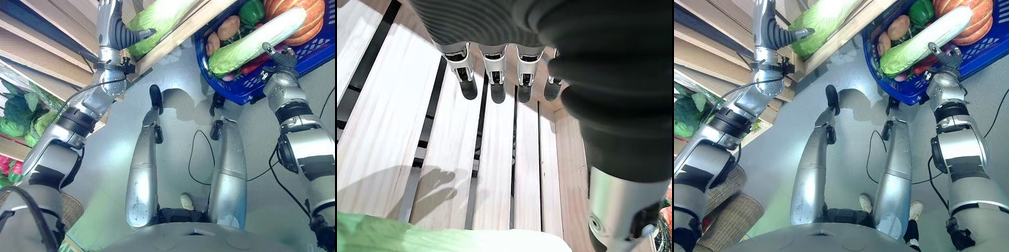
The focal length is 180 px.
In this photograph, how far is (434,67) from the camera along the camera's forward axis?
10.74 inches

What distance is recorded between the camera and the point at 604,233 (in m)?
0.08

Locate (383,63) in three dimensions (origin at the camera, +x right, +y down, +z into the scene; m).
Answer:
(-0.141, -0.072, 0.227)

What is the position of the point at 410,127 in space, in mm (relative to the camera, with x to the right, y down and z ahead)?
(-112, 2, 226)

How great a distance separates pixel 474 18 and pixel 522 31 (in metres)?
0.02

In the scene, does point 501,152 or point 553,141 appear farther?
point 553,141

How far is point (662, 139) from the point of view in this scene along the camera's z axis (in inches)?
2.39

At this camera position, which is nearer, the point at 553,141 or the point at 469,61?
the point at 469,61

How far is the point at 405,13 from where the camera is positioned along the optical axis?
0.879ft

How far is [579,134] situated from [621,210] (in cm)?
36.8

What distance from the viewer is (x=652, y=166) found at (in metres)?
0.07

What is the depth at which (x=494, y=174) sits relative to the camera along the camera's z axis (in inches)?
11.56

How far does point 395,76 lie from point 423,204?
155mm

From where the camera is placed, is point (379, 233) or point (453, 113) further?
point (453, 113)

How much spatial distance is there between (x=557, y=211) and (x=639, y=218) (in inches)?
13.18

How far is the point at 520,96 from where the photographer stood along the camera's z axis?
0.18 m

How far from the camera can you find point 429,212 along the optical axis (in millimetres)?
214

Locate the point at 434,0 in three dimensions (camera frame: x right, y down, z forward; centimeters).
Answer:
(-2.4, -4.4, 6.9)

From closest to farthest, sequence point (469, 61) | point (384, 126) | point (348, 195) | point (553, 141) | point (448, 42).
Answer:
1. point (448, 42)
2. point (469, 61)
3. point (348, 195)
4. point (384, 126)
5. point (553, 141)

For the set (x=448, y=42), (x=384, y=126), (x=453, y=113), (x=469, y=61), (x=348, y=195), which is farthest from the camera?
(x=453, y=113)

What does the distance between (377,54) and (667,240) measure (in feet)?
1.94

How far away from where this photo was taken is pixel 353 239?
0.449 feet

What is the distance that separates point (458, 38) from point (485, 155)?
21.8 cm
